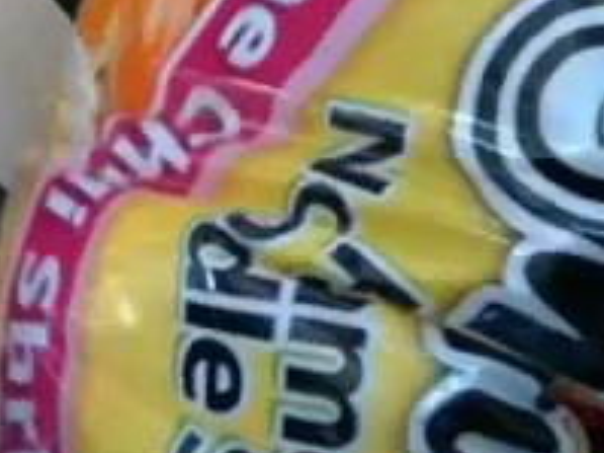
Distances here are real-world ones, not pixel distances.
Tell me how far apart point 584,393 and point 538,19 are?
0.084 ft

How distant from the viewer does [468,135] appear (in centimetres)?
7.2

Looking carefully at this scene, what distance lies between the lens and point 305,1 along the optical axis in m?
0.079

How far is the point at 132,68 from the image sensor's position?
0.086 m

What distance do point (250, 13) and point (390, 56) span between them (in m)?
0.013

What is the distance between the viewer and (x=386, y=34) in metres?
0.075

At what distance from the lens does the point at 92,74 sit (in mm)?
89

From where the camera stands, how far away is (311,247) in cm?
7.3

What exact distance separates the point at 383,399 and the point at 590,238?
0.017m

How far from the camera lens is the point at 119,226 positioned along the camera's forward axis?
80mm

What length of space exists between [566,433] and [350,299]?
0.016 metres

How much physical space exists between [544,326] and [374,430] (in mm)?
13

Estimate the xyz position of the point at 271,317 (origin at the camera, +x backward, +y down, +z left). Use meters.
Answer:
(-0.073, 0.007, 0.003)

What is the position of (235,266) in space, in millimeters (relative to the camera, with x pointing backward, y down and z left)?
(-75, 3, 5)

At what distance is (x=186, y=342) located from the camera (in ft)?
0.246

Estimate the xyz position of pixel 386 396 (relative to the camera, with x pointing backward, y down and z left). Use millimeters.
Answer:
(-70, 12, -5)

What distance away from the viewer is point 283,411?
0.237 ft
